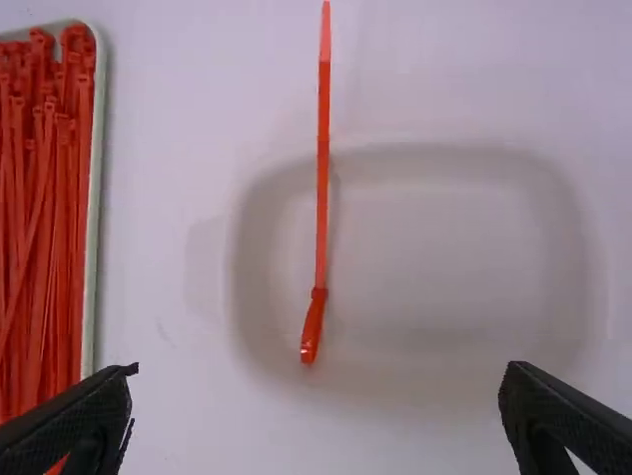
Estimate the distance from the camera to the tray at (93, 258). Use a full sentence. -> The distance from the camera to the tray at (93, 258) is 28.7 cm.
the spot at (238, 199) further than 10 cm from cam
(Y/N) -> Y
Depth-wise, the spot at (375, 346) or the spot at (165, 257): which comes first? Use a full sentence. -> Comparing the spot at (375, 346) with the spot at (165, 257), the nearer to the camera is the spot at (375, 346).
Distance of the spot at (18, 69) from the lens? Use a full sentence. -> The spot at (18, 69) appears at a camera distance of 31.5 cm.
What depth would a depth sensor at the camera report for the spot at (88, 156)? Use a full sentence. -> The camera is separated from the spot at (88, 156) by 28.9 cm.
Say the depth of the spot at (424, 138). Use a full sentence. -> The distance between the lens and the spot at (424, 138) is 20.5 cm.
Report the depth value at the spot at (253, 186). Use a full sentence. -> Along the camera's viewing axis, the spot at (253, 186) is 22.8 cm out.
